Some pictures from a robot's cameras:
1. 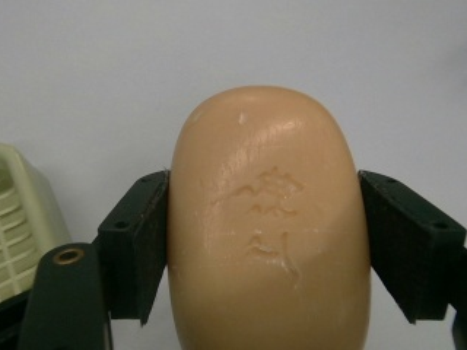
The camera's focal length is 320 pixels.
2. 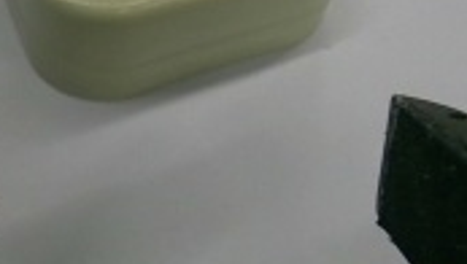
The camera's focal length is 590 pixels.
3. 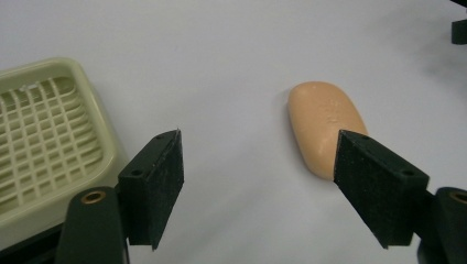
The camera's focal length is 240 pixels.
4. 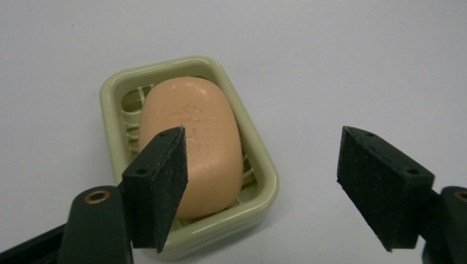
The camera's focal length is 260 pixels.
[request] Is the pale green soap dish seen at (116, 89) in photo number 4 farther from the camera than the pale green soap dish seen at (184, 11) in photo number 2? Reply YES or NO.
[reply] YES
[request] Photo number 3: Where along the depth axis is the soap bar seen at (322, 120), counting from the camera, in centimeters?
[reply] 17.7
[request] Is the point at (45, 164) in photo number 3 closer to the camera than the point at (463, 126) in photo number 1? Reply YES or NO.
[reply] YES
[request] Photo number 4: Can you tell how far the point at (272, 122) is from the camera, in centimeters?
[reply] 20.0
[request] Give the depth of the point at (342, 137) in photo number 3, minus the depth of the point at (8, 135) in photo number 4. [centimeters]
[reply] -8.0
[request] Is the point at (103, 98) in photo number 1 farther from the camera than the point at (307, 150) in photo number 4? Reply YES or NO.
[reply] YES
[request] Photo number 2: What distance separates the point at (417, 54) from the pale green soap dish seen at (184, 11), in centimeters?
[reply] 7.5
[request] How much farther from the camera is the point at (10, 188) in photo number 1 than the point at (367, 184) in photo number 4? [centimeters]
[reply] 9.3
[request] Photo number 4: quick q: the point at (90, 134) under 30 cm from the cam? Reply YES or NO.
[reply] YES
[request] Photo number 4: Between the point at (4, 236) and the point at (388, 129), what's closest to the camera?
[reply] point at (4, 236)
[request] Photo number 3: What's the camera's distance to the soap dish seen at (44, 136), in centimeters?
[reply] 16.4
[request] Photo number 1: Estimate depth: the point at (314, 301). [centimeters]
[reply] 7.3
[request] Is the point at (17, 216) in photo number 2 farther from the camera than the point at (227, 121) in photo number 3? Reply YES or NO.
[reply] NO
